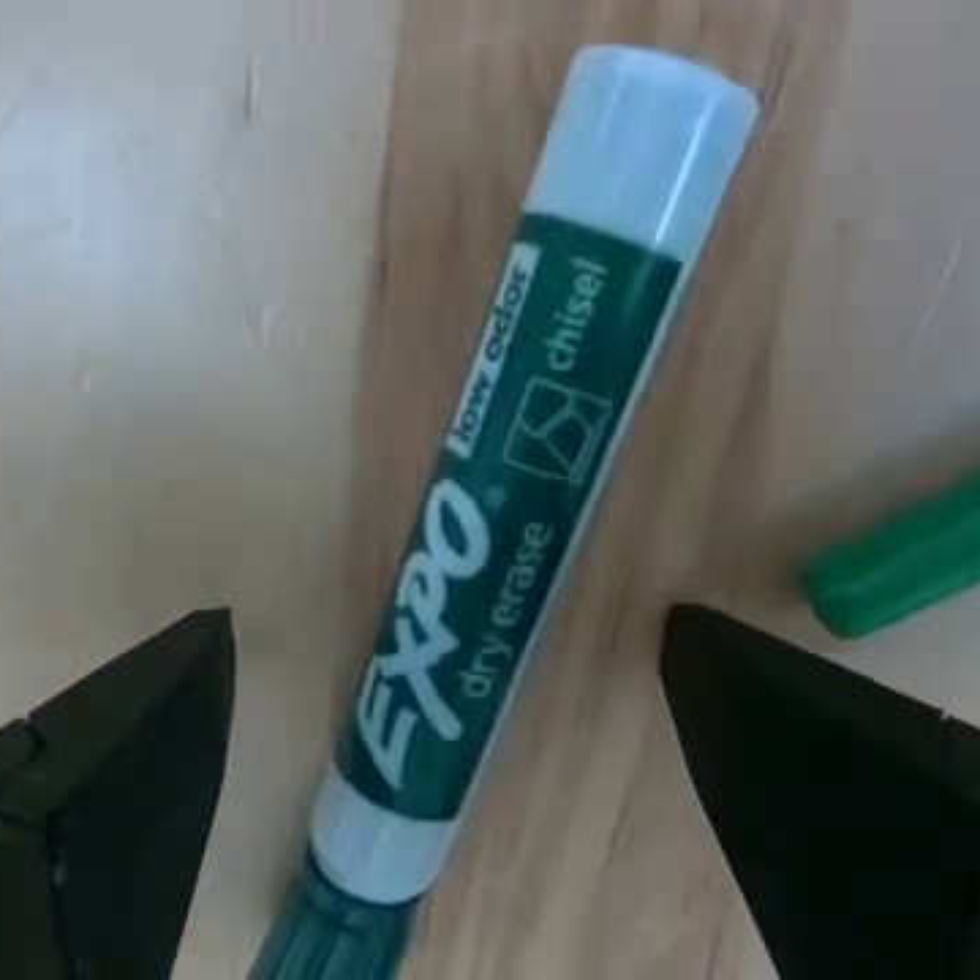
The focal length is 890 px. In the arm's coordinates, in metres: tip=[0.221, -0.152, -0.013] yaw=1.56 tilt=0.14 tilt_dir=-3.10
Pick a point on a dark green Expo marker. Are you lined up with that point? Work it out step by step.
Dark green Expo marker: at (496, 518)
Going straight down, the gripper lands at: (460, 652)
Gap right in the picture ≈ 0.002 m
Gap up in the picture ≈ 0.021 m
Picture right, in the arm's axes = (cos(yaw), sin(yaw)) = (cos(1.56), sin(1.56)) = (0.011, 1.000)
Picture up, in the arm's axes = (-sin(yaw), cos(yaw)) = (-1.000, 0.011)
Move = gap right × picture right + gap up × picture up = 0.002 × (0.011, 1.000) + 0.021 × (-1.000, 0.011) = (-0.021, 0.002) m
Goal = tip + move = (0.221, -0.152) + (-0.021, 0.002) = (0.200, -0.150) m
Distance to move = √((-0.021)² + 0.002²) = 0.021 m
Lined up (within 0.02 m)? 0.021 ≥ 0.02, so no
